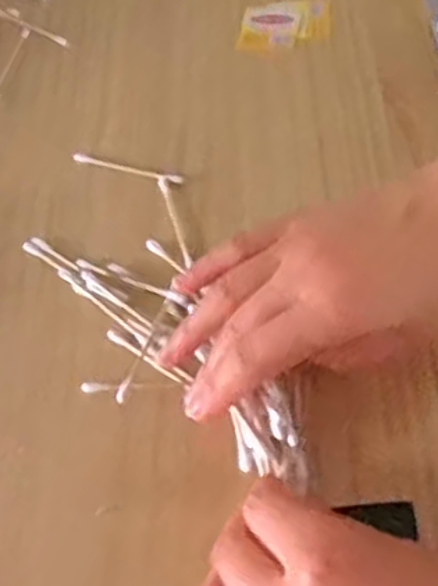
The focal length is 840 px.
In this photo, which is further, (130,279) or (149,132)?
(149,132)

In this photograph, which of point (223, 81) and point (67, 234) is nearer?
point (67, 234)

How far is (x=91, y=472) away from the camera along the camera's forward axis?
0.396 meters

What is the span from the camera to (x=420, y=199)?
0.341 meters

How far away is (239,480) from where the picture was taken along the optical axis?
377mm

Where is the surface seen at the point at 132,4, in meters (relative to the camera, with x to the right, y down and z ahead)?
(-0.062, -0.205, 0.592)

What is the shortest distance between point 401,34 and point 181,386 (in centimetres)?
28.0

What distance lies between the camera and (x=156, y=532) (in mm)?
376

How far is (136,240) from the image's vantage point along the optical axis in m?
0.461

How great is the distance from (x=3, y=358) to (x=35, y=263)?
0.182ft

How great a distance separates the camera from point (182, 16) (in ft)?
1.887

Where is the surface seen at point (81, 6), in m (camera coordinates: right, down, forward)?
(-0.099, -0.206, 0.600)

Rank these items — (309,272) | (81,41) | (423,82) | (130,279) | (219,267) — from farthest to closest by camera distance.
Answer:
(81,41)
(423,82)
(130,279)
(219,267)
(309,272)

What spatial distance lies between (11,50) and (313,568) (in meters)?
0.429

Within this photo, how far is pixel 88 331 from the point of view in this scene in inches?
17.13

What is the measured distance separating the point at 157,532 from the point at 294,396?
8.1cm

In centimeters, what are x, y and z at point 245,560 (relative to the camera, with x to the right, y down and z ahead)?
(1.0, 9.3, 30.7)

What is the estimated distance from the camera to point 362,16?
1.782 ft

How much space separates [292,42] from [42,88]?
16.6 cm

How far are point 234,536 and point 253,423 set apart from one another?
72 millimetres

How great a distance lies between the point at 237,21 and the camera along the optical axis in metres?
0.563

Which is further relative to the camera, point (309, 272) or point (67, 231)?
point (67, 231)

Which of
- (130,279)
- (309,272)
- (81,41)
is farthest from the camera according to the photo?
(81,41)
